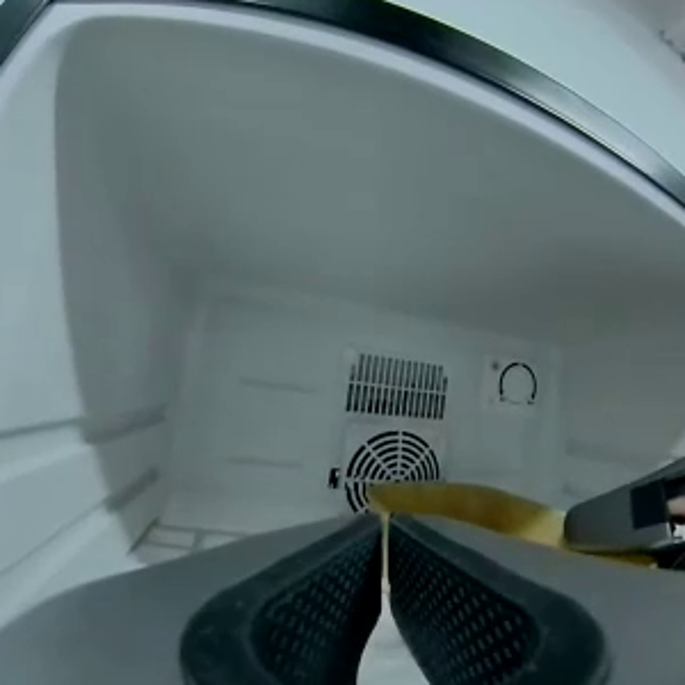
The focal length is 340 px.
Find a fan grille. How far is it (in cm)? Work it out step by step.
Pixel: (387, 457)
Endpoints: (346, 482), (430, 446)
Apparent size = √((430 − 346)² + (482 − 446)²) = 91 px
Real size ≈ 7.7 cm
Distance = focal length × real size ÷ apparent size = 340 × 7.7 ÷ 91 = 28.8 cm
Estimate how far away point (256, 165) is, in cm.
10.5
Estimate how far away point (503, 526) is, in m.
0.20
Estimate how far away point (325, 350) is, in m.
0.28
